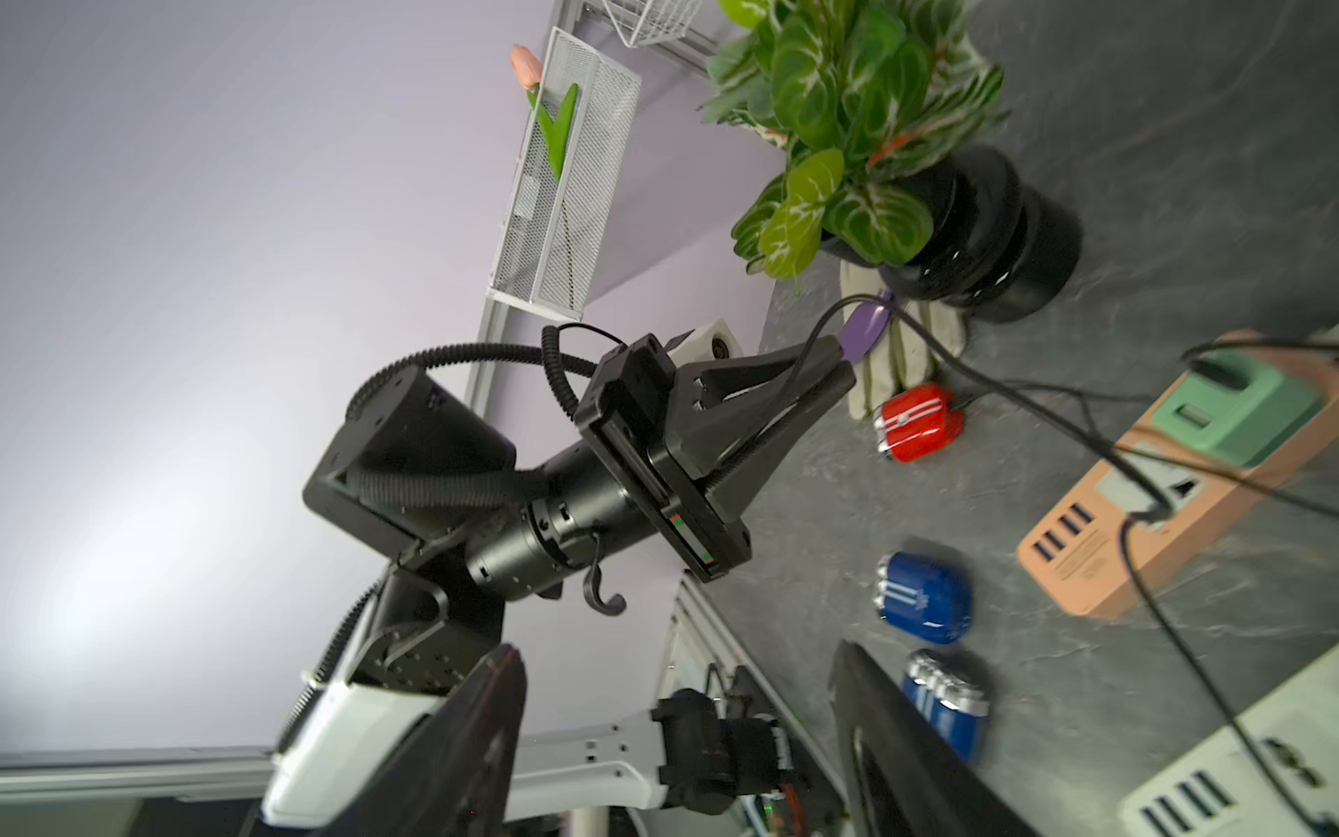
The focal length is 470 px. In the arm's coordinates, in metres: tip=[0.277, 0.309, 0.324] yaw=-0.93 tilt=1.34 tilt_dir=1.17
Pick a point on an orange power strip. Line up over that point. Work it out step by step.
Orange power strip: at (1067, 550)
Going straight down, the gripper lands at: (1326, 696)
Gap right in the picture ≈ -0.062 m
Gap up in the picture ≈ 0.071 m
Picture right, in the arm's axes = (cos(yaw), sin(yaw)) = (cos(-0.93), sin(-0.93)) = (0.598, -0.802)
Picture up, in the arm's axes = (-sin(yaw), cos(yaw)) = (0.802, 0.598)
Move = gap right · picture right + gap up · picture up = -0.062 · (0.598, -0.802) + 0.071 · (0.802, 0.598) = (0.020, 0.092) m
Goal = tip + move = (0.277, 0.309) + (0.020, 0.092) = (0.297, 0.401) m
Distance to move = √(0.020² + 0.092²) = 0.094 m
Lined up before the move (within 0.02 m)? 0.094 ≥ 0.02, so no
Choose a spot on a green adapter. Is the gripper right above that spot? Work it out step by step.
Green adapter: at (1229, 413)
Going straight down, the gripper lands at: (1326, 696)
Gap right in the picture ≈ 0.038 m (measured parallel to the ground, though from here the point appears left of the landing spot)
Gap up in the picture ≈ 0.095 m
Picture right, in the arm's axes = (cos(yaw), sin(yaw)) = (cos(-0.93), sin(-0.93)) = (0.598, -0.802)
Picture up, in the arm's axes = (-sin(yaw), cos(yaw)) = (0.802, 0.598)
Move = gap right · picture right + gap up · picture up = 0.038 · (0.598, -0.802) + 0.095 · (0.802, 0.598) = (0.099, 0.026) m
Goal = tip + move = (0.277, 0.309) + (0.099, 0.026) = (0.376, 0.335) m
Distance to move = √(0.099² + 0.026²) = 0.102 m
Lined up (within 0.02 m)? 0.102 ≥ 0.02, so no
